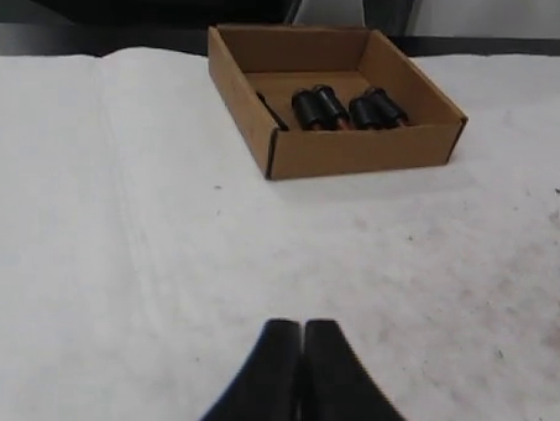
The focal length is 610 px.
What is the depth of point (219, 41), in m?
0.474
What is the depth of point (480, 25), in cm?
124.0
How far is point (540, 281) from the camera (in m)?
0.378
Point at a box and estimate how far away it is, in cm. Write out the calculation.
Position in the image: (357, 150)
Opposite edges: (224, 102), (453, 102)
Size in the image = 453 − 224 = 229 px
Real size ≈ 17.3 cm
Depth = focal length × real size ÷ size in the image = 610 × 17.3 ÷ 229 = 46.1 cm
